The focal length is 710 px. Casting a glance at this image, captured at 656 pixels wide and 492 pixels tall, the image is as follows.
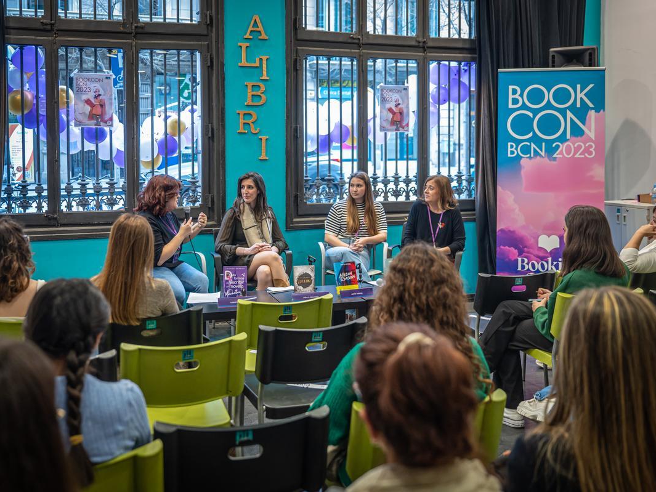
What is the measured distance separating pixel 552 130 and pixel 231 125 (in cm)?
282

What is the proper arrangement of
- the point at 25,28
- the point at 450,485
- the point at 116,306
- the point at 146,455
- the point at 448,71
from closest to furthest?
the point at 450,485 < the point at 146,455 < the point at 116,306 < the point at 25,28 < the point at 448,71

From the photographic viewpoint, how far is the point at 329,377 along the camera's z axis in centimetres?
296

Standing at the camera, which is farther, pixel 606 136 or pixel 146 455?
pixel 606 136

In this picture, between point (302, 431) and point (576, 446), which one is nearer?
point (576, 446)

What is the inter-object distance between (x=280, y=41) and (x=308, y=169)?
112cm

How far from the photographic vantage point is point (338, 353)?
9.58 feet

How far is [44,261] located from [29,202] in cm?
48

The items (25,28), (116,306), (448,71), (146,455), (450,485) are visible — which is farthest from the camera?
(448,71)

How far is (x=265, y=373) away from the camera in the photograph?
2.82 meters

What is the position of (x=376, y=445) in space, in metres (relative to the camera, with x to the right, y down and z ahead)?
(0.13, 0.53, 1.91)

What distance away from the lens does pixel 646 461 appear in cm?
141

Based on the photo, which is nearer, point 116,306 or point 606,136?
point 116,306

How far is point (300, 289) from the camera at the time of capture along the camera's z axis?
4022 millimetres

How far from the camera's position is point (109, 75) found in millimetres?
5722

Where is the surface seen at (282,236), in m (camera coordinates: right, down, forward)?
(-0.36, -0.08, 5.62)

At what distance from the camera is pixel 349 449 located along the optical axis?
1.94 m

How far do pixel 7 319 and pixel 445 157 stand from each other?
15.8 ft

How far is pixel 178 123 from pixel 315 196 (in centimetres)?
134

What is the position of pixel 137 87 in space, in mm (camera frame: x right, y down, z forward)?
(-1545, -1286, 5805)

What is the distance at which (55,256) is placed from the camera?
18.3 ft

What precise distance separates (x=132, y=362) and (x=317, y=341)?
2.39 ft

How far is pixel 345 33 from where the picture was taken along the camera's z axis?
6311 mm
